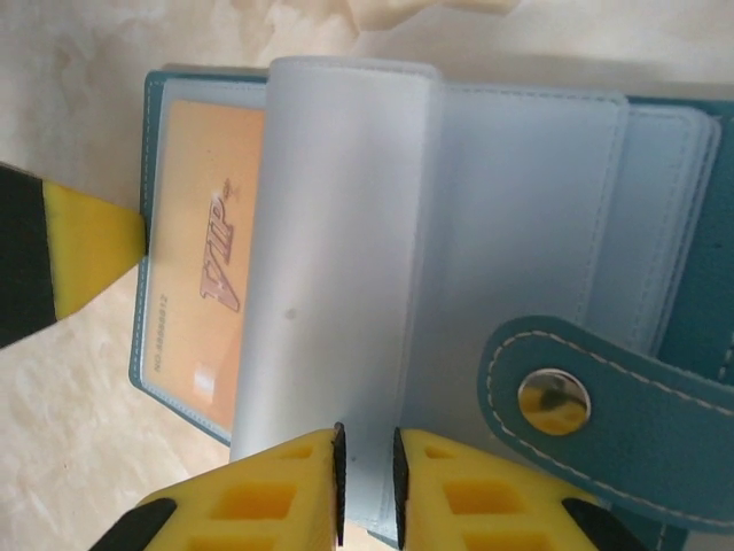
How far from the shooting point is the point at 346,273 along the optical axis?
97 millimetres

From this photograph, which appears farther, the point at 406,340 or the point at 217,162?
the point at 217,162

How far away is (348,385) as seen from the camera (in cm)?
10.0

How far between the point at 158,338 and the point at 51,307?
38mm

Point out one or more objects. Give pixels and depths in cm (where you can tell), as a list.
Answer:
- card (208, 254): 12.5 cm
- thin clear sleeve (345, 230)

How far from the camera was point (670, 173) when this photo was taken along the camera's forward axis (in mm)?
72

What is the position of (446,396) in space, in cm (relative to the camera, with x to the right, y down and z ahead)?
(1.7, 2.5, 9.6)

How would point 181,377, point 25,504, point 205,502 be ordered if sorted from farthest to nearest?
point 25,504
point 181,377
point 205,502

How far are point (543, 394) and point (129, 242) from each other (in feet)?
0.405

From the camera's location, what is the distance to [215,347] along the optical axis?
12.9cm

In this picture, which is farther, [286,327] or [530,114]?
[286,327]

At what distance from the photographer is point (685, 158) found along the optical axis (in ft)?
0.232

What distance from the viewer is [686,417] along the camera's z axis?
66 millimetres

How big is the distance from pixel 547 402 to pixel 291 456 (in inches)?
1.77

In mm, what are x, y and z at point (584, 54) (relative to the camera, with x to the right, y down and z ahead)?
(40, -41, 81)

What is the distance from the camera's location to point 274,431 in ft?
0.363

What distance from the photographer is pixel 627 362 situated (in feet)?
0.231

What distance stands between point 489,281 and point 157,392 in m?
0.123
